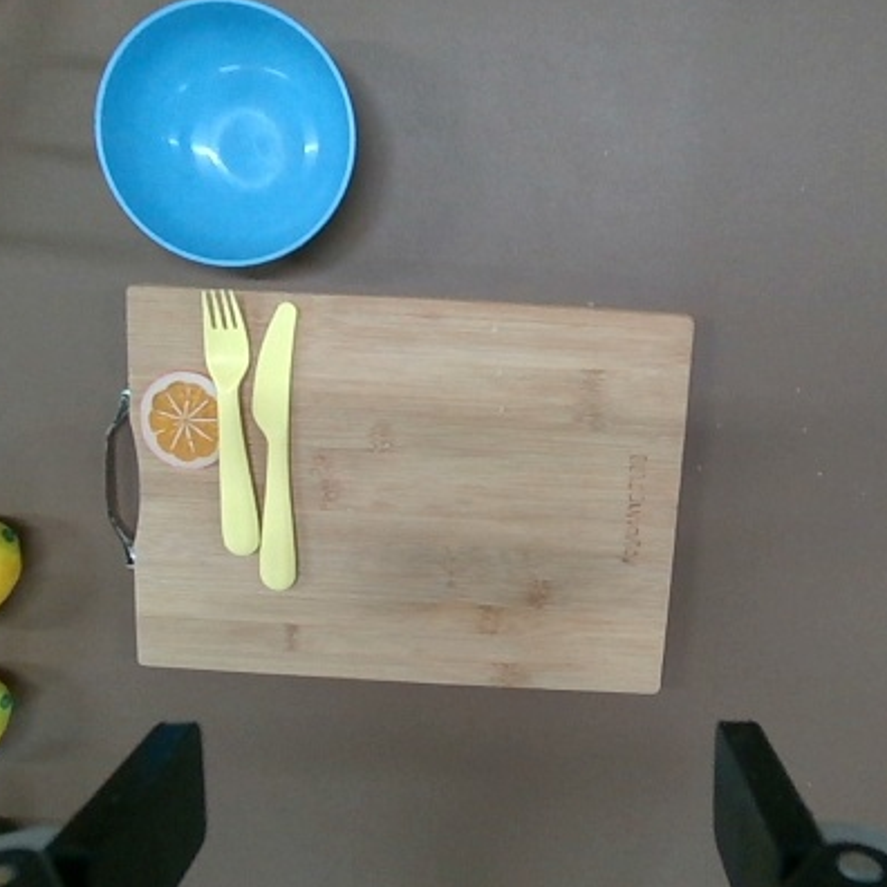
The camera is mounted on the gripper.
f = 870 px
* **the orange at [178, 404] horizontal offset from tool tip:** 18.8 cm left.
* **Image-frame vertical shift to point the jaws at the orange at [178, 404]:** Up.
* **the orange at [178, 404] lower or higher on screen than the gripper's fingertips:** Higher.
